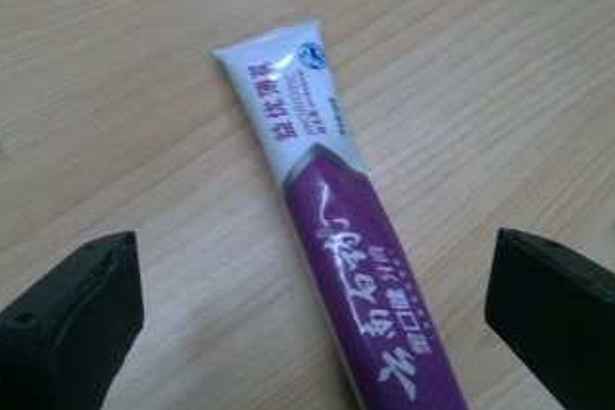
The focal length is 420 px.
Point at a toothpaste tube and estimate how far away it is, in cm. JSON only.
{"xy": [408, 391], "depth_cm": 12.1}
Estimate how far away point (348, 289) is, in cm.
13.1
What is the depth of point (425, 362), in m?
0.124
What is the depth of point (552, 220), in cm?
16.3
